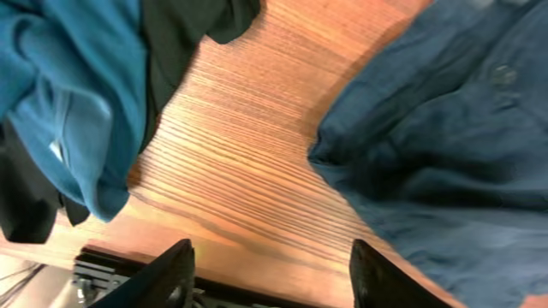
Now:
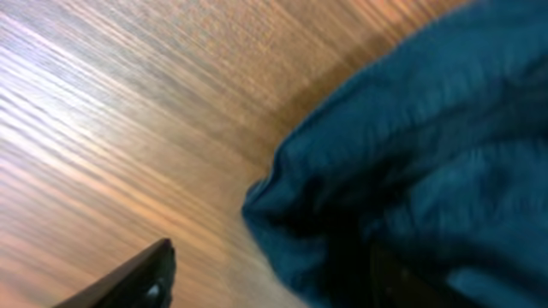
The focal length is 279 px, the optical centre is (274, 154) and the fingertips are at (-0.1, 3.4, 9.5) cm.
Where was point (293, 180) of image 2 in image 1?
[328, 140]
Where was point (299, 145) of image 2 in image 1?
[328, 122]
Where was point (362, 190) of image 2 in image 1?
[365, 137]
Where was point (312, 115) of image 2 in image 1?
[332, 106]
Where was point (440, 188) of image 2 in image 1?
[406, 128]
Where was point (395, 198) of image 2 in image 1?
[382, 139]
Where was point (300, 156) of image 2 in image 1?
[329, 127]
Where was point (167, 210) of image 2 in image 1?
[267, 168]
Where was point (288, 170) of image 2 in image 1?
[323, 135]
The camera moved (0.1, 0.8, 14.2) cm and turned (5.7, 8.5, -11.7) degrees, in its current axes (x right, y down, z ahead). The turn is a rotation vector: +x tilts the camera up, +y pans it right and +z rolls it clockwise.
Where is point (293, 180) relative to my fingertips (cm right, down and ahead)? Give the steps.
In image 1: (328, 140)
Lens distortion: small
Corrected for the turn = (328, 140) rotated by (-5.7, -8.5, 11.7) degrees = (285, 175)
Parallax in x = 285 − 293 = -8 px, too small to triangulate
Estimated depth ≈ 13.6 cm
Right of the camera = (x − centre x) × depth / focal length = (293 − 274) × 13.6 / 279 = 0.9 cm
Down from the camera = (y − centre y) × depth / focal length = (180 − 154) × 13.6 / 279 = 1.3 cm
From the fingertips = (right, down, depth) − fingertips = (0.9, 1.3, 13.6) − (-0.1, 3.4, 9.5) = (1.0, -2.1, 4.1) cm
Between the fingers? no
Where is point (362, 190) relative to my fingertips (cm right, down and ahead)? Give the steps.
In image 1: (365, 137)
Lens distortion: small
Corrected for the turn = (365, 137) rotated by (-5.7, -8.5, 11.7) degrees = (320, 179)
Parallax in x = 320 − 362 = -42 px
Pixels from centre = 320 − 274 = 46 px
Depth = (focal length × move right − pixels from centre × move ahead) / parallax = (279 × 0.1 − 46 × 14.2) / (-42) = (27.9 − 653.2) / (-42) = -625.3 / (-42) = 14.9 cm
Right of the camera = (x − centre x) × depth / focal length = (362 − 274) × 14.9 / 279 = 4.7 cm
Down from the camera = (y − centre y) × depth / focal length = (190 − 154) × 14.9 / 279 = 1.9 cm
From the fingertips = (right, down, depth) − fingertips = (4.7, 1.9, 14.9) − (-0.1, 3.4, 9.5) = (4.8, -1.5, 5.4) cm
Between the fingers? no
